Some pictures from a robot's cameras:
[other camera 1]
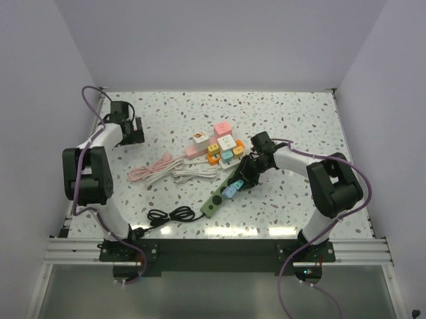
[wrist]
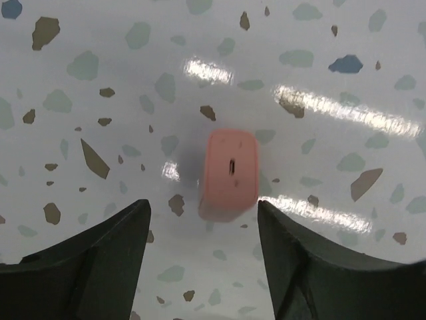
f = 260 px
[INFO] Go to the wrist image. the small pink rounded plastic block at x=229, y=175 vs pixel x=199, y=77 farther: pixel x=199, y=77
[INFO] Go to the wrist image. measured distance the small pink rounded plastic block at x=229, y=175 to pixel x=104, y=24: 128 mm
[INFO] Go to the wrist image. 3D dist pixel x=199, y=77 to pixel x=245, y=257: 136 mm
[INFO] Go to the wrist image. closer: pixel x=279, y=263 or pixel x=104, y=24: pixel x=279, y=263
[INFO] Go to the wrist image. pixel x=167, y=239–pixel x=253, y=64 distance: 142 mm
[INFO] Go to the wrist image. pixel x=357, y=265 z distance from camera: 61 mm
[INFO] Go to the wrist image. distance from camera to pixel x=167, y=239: 202 mm
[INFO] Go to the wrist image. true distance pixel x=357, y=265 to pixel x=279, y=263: 42 mm
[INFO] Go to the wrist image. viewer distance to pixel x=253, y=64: 164 mm
